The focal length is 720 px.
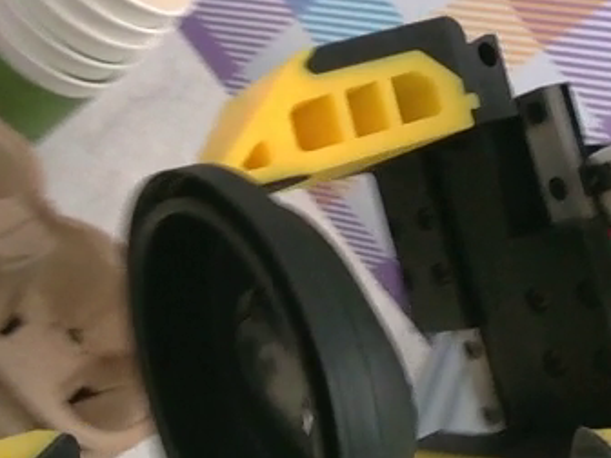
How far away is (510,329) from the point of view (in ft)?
0.621

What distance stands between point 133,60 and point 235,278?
289mm

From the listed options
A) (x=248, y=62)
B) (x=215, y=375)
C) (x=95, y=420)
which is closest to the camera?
(x=215, y=375)

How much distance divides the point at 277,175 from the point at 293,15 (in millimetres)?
623

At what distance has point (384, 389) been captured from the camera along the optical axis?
118mm

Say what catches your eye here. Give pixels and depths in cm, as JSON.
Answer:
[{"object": "lid", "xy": [268, 397], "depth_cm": 14.3}]

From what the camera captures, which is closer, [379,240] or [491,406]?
[491,406]

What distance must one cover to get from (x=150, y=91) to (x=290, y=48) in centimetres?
18.9

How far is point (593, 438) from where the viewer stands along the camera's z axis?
8.7 cm

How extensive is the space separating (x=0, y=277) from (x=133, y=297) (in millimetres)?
182

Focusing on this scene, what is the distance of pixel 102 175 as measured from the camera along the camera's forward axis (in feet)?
1.716

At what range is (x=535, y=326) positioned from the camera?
181 millimetres

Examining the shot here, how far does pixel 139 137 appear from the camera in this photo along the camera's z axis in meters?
0.576

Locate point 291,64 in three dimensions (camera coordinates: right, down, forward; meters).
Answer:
(-0.003, -0.034, 0.147)

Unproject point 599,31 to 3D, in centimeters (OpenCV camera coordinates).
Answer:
(26.6, -17.9, 63.3)

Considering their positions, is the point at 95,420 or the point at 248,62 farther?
the point at 248,62

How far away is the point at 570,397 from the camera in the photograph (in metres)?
0.177

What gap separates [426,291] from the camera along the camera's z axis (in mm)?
207
